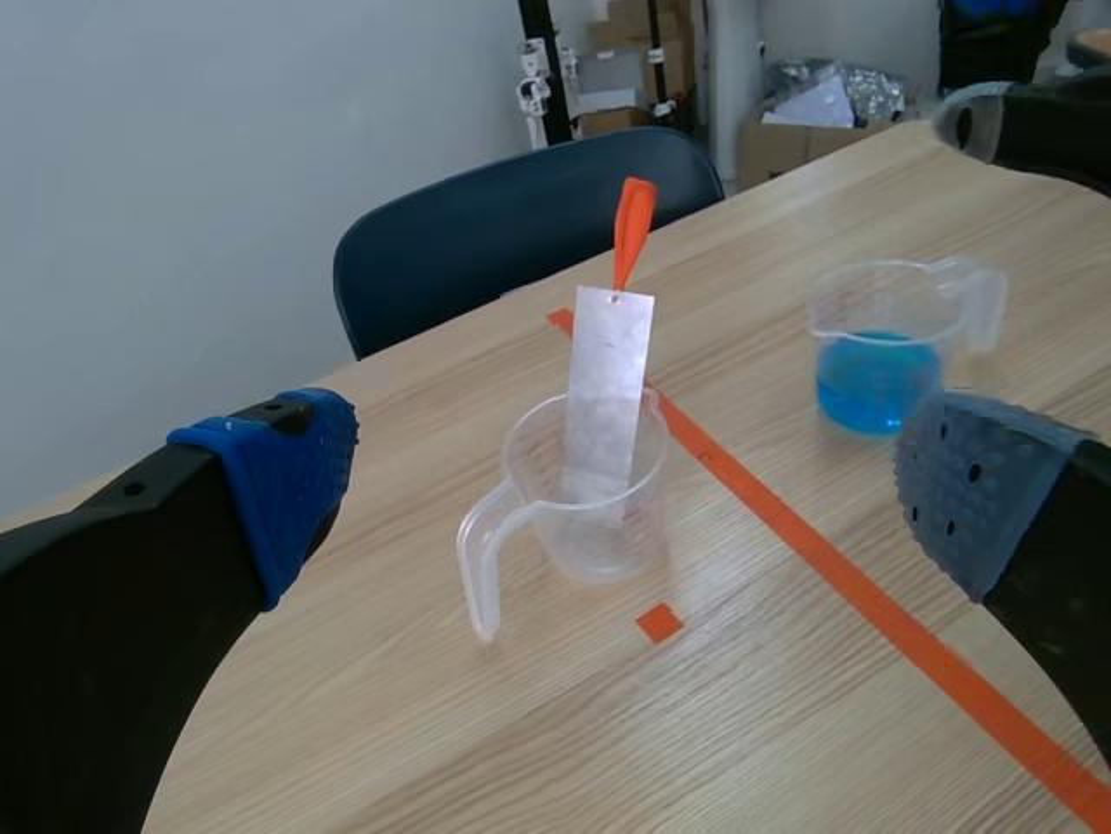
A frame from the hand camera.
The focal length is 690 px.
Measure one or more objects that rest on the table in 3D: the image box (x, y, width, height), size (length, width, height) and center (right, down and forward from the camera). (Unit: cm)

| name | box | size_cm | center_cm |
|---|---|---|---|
| clear plastic measuring cup | [457, 391, 213, 250] | [13.0, 9.4, 8.7] | [1.4, 6.4, 38.6] |

